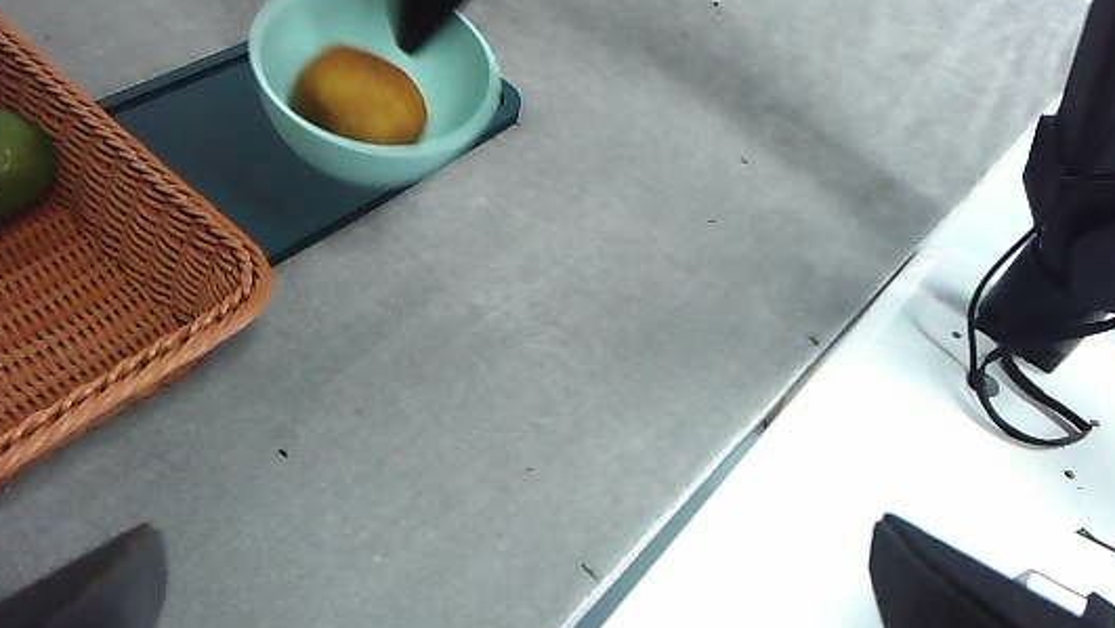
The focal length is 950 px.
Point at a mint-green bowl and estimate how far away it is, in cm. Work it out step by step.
Location: (345, 9)
Edges: (253, 28), (477, 134)
Size in the image = sqrt((477 - 253)^2 + (134 - 28)^2) = 248 px
Physical size ≈ 14.0 cm
Depth = focal length * physical size / size in the image = 950 * 14.0 / 248 = 53.6 cm
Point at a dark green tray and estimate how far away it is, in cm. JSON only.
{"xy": [200, 116], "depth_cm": 60.1}
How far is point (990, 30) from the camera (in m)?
0.873
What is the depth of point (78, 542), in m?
0.418
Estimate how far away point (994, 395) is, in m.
0.577
